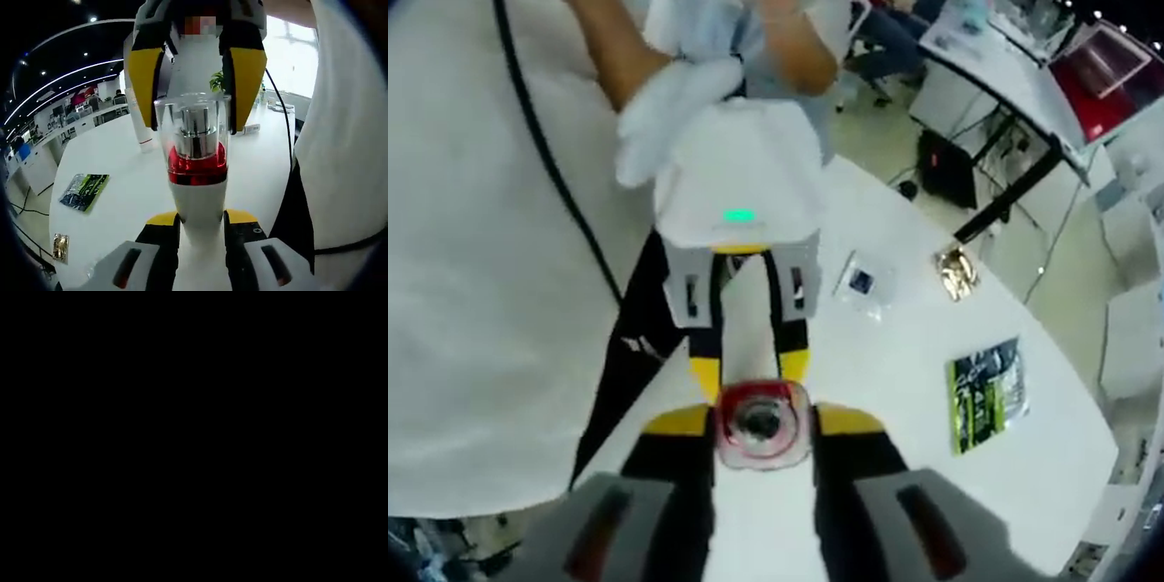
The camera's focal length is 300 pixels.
Looking at this photo, what's the depth of point (974, 99) (mm)? Just the number. 1071
Looking at this photo, what's the depth of the bottle at (760, 427) (mm)? Just the number. 97
Looking at this photo, what's the depth of point (837, 253) (mm)? Just the number. 309
Looking at this photo, what's the depth of point (870, 231) (mm)? Just the number. 321
Looking at this photo, what's the depth of point (835, 309) (mm)? Just the number. 292
Looking at this photo, what's the depth of point (834, 318) (mm)? Just the number. 289
In the actual world, the bottle at (760, 427) is how far from point (870, 231) (mm)? Just the number. 276
Estimate depth: point (874, 104). (Unit: mm) Just the number. 1439
